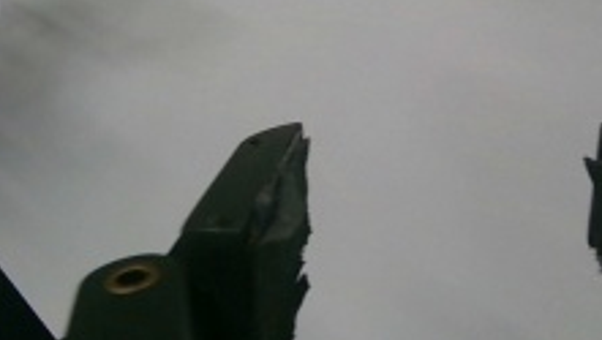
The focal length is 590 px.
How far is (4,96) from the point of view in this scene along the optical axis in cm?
39.1

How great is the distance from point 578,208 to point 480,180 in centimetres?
3.8

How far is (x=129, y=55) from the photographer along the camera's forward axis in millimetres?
352

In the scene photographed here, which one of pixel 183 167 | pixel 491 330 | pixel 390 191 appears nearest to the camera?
pixel 491 330

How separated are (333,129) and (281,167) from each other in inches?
6.94

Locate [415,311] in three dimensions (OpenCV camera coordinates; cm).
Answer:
(4.2, 5.2, 21.6)

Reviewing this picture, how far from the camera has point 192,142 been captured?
303 mm

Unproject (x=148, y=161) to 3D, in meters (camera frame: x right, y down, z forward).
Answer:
(-0.074, -0.005, 0.312)

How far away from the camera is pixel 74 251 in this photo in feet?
1.018

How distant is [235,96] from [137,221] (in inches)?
2.96

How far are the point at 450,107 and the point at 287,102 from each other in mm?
81

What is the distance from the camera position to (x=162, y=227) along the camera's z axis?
290 millimetres

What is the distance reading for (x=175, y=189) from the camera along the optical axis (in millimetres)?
295

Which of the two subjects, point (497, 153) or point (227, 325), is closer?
point (227, 325)

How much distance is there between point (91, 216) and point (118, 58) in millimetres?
96

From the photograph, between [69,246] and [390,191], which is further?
[69,246]

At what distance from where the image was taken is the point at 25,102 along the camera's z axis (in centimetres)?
38.0

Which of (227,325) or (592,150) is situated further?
(592,150)

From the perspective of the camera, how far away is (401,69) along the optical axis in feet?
0.851

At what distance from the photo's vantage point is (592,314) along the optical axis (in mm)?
185

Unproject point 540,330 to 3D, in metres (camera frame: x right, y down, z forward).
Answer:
(0.080, 0.054, 0.192)

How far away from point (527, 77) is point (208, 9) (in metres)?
0.186

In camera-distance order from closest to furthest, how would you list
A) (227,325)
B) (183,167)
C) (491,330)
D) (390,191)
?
(227,325), (491,330), (390,191), (183,167)
